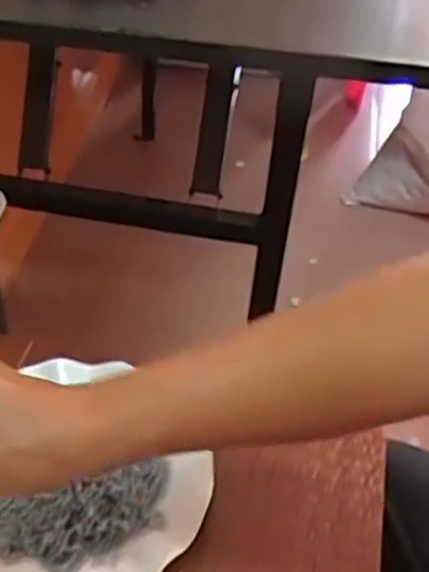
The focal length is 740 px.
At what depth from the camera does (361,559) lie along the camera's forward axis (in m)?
0.490

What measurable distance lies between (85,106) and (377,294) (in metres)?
1.590

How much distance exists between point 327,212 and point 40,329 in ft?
2.516

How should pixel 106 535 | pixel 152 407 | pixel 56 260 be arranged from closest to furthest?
pixel 152 407
pixel 106 535
pixel 56 260

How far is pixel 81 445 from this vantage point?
290mm

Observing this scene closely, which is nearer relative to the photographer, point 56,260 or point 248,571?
point 248,571

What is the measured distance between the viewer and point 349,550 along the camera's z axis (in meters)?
0.490

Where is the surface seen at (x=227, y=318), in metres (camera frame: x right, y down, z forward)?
(0.027, 0.076, 1.680)

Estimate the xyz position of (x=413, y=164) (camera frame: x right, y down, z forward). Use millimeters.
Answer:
(414, -251, 1606)

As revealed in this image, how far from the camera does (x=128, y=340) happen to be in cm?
169.5

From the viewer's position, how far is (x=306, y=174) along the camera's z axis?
71.15 inches

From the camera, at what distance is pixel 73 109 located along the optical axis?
1.820m

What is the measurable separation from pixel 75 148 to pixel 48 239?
1.502 feet

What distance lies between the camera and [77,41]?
22.04 inches

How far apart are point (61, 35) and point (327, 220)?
4.645ft

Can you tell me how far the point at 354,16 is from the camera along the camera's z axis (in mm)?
666

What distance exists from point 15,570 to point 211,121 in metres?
0.575

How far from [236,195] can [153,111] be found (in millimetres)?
290

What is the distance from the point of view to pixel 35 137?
862mm

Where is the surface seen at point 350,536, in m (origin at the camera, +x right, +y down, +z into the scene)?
(0.090, 0.168, 0.495)

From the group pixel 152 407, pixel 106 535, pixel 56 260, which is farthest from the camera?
pixel 56 260

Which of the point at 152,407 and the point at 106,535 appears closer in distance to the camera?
the point at 152,407
